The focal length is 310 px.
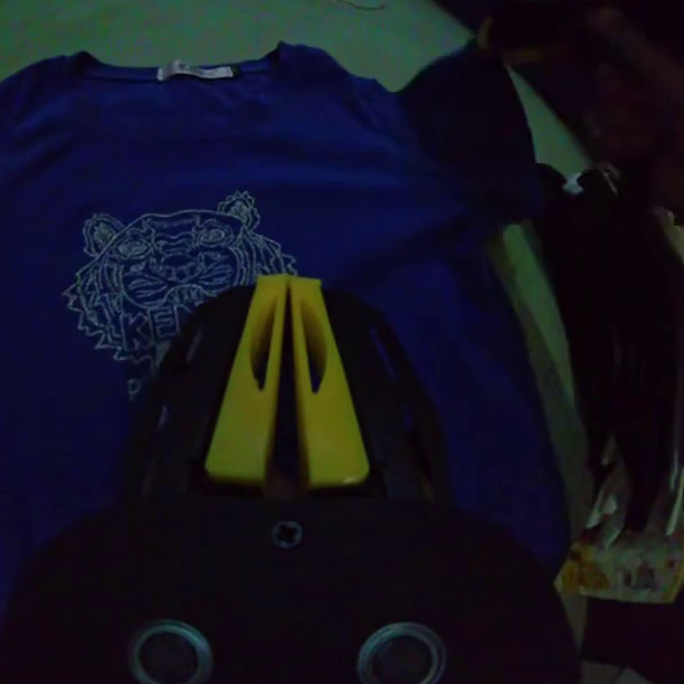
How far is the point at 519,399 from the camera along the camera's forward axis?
1.396 ft

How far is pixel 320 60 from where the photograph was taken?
1.266 ft

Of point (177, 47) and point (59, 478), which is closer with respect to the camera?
point (59, 478)

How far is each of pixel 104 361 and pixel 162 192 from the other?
7.54 inches

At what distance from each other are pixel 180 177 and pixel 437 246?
13.64 inches

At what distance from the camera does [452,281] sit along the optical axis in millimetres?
415

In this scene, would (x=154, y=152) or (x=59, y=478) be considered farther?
(x=154, y=152)

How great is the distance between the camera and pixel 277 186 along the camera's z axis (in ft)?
1.122

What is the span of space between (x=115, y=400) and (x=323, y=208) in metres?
0.312

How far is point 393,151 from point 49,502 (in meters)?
0.614

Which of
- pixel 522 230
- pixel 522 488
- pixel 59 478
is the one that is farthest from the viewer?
pixel 522 230

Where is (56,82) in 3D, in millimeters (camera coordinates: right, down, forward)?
(-381, -346, 206)

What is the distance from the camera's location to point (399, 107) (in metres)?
0.454

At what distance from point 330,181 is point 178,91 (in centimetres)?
25.4

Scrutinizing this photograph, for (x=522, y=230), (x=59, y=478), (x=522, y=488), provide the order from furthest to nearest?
(x=522, y=230) → (x=522, y=488) → (x=59, y=478)

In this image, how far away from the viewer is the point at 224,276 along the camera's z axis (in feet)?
0.973

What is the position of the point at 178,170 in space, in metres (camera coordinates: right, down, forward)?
(-0.184, -0.194, 0.290)

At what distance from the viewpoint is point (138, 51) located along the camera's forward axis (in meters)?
0.287

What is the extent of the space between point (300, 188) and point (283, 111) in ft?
0.462

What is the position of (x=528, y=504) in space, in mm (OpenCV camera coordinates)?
(282, 246, 401)

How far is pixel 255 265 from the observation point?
314 mm

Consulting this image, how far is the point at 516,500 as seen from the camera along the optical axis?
39.3 centimetres

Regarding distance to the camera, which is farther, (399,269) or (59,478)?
(399,269)
